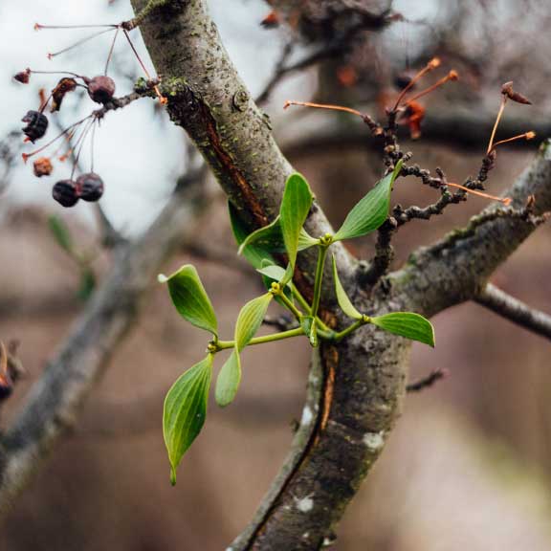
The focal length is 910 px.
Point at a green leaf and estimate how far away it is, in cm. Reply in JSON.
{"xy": [186, 410], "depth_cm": 33.2}
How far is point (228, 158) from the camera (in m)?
0.357
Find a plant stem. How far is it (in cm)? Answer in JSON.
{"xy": [262, 339], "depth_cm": 32.8}
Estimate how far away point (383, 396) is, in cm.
38.5
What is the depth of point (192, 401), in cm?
33.2
